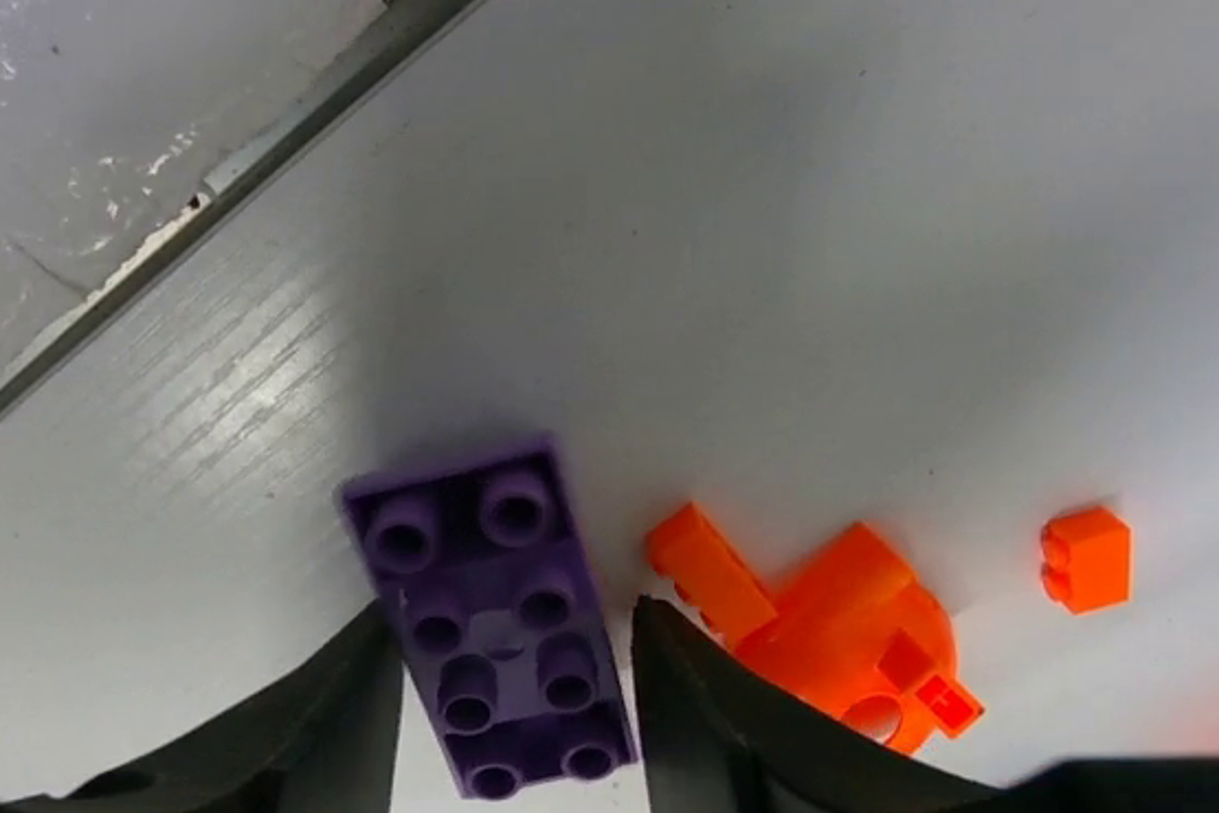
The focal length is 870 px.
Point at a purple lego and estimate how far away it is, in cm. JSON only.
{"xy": [468, 543], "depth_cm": 12.3}
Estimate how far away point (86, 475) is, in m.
0.135
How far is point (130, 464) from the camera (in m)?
0.134
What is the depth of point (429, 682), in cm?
13.3
